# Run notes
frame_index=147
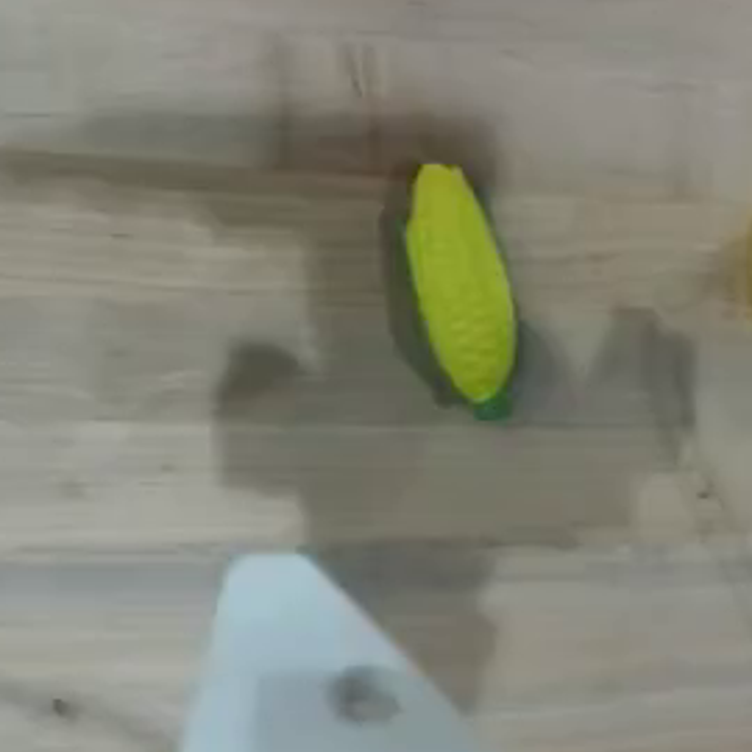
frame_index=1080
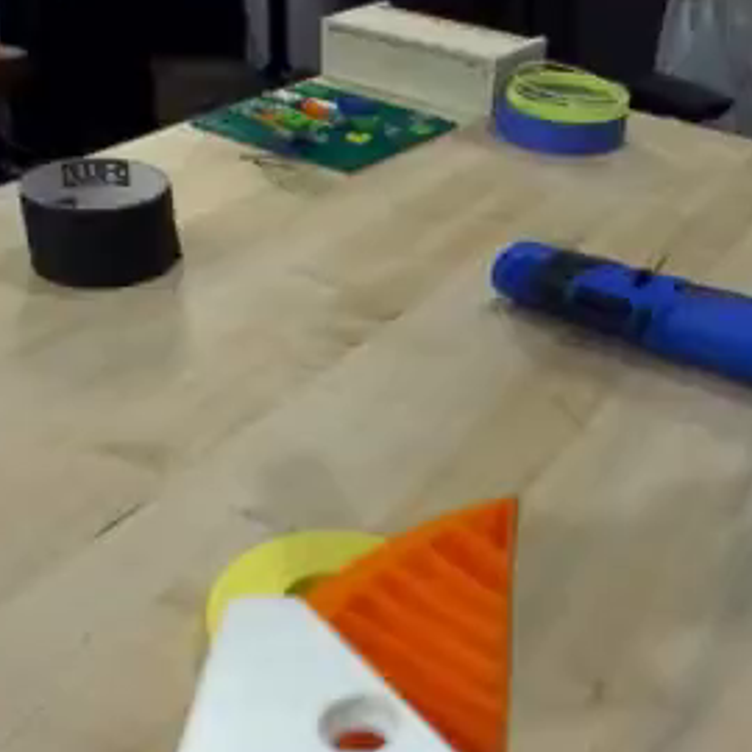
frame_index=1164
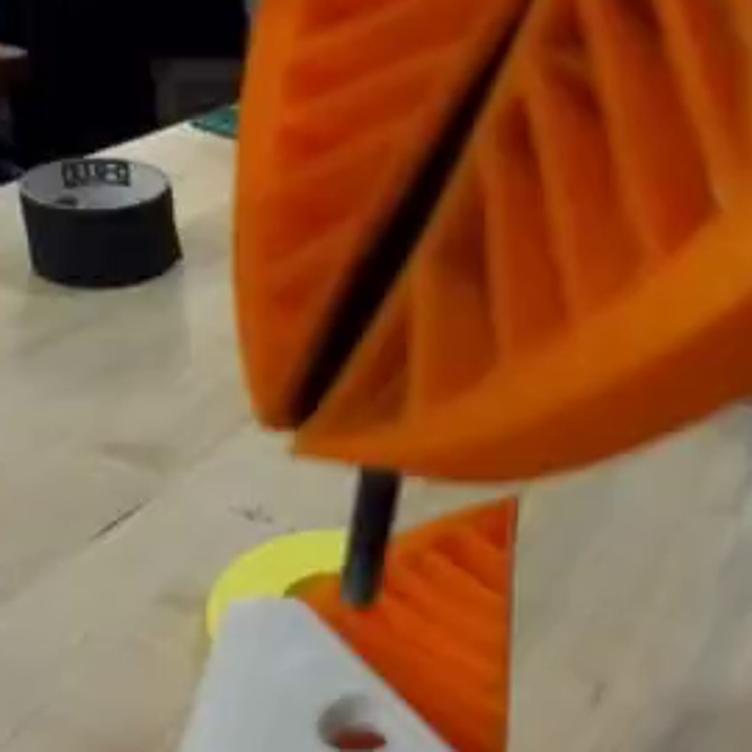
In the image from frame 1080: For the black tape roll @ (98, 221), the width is 82 mm.
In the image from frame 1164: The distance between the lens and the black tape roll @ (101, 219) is 563 mm.
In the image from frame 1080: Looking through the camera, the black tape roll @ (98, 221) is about 563 mm away.
